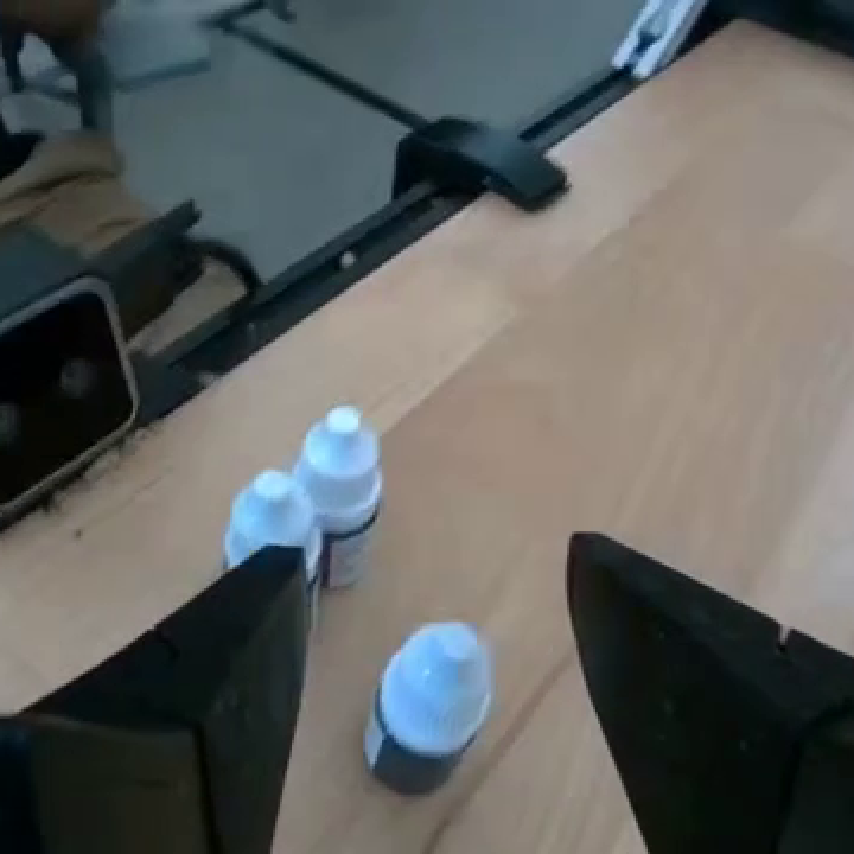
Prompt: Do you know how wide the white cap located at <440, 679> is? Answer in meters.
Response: It measures about 0.018 meters.

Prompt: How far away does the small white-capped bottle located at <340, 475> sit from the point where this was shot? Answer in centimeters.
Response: Somewhere near 14.1 centimeters.

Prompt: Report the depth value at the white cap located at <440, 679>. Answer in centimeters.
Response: 11.8 centimeters, roughly.

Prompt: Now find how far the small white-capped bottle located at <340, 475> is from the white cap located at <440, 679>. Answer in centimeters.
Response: Roughly 4.1 centimeters in a straight line.

